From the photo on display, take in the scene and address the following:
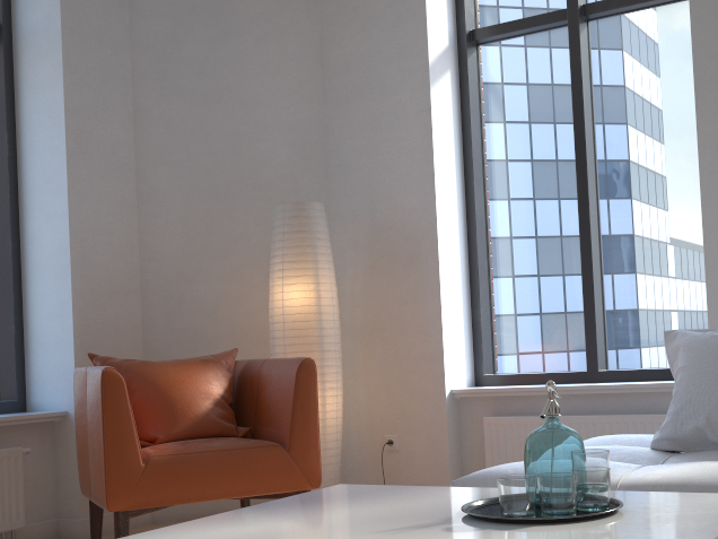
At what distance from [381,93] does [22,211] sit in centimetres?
189

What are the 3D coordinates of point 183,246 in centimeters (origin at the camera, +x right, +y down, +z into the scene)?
(-90, -11, 520)

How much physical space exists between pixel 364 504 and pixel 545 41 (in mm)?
3614

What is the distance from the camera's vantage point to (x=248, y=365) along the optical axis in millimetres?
4565

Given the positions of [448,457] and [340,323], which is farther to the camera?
[340,323]

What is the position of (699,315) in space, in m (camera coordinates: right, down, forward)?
(1.64, 0.22, 4.77)

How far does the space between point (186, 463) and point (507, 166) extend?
2476mm

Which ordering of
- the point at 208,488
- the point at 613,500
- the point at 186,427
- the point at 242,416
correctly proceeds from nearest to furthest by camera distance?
the point at 613,500
the point at 208,488
the point at 186,427
the point at 242,416

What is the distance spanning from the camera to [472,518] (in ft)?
6.50

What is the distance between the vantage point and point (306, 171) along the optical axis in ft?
17.7

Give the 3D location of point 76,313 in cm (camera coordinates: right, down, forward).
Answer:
(-133, 21, 476)

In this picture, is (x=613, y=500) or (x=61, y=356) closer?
(x=613, y=500)

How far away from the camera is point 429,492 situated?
7.87 feet

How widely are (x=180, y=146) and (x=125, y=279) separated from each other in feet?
2.47

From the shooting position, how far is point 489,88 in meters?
5.44

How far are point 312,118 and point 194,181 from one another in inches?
28.2

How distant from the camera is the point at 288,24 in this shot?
544 cm

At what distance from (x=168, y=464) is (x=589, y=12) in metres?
3.06

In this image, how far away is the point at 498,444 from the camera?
4843 millimetres

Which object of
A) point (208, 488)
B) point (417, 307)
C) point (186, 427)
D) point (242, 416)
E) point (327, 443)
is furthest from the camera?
point (417, 307)

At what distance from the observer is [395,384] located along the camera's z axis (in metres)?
5.12

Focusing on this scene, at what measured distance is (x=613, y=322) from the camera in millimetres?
4999
